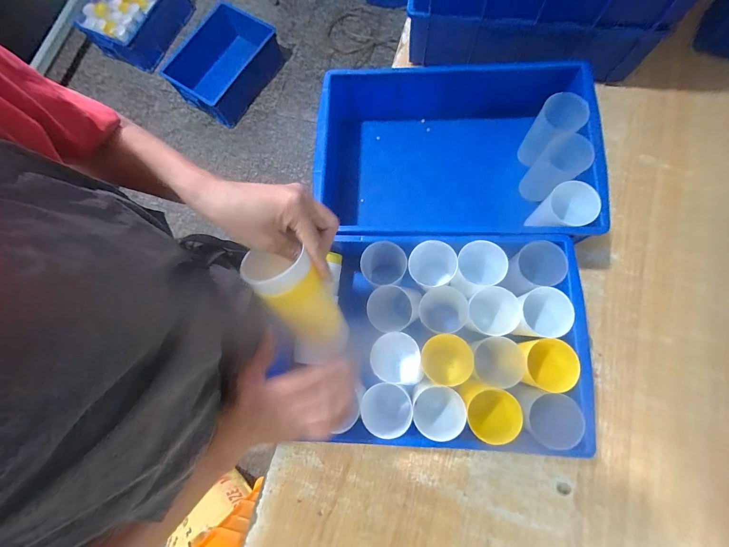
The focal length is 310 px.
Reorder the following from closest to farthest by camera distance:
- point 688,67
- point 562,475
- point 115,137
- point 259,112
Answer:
point 115,137, point 562,475, point 688,67, point 259,112

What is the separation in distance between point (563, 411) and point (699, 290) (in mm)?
368

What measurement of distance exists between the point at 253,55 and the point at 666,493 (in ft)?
6.990

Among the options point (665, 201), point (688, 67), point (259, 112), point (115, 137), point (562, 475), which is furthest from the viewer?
point (259, 112)

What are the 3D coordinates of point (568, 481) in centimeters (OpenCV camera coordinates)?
(29.9, 30.4, 45.9)

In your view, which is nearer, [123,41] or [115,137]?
[115,137]

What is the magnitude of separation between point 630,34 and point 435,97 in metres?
0.328

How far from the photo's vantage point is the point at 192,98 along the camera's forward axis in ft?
4.902

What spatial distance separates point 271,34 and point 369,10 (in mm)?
547

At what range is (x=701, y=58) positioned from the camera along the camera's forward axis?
0.621 meters

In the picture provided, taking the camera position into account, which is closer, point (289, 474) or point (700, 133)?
point (289, 474)

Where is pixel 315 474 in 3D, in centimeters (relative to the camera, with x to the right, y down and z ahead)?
(-7.6, 30.7, 47.9)

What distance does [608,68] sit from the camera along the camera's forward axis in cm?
56.6

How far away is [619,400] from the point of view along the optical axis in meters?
0.478

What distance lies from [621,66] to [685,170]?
0.710ft

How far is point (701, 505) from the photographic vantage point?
444 millimetres

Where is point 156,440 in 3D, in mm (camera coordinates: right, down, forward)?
(-146, 117, 220)

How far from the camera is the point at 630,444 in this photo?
465 mm

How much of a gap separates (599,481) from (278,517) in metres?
0.475

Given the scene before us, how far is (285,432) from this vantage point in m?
0.309

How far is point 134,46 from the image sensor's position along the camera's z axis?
63.12 inches

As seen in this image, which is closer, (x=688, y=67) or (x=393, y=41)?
(x=688, y=67)

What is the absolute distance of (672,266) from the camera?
0.524 m
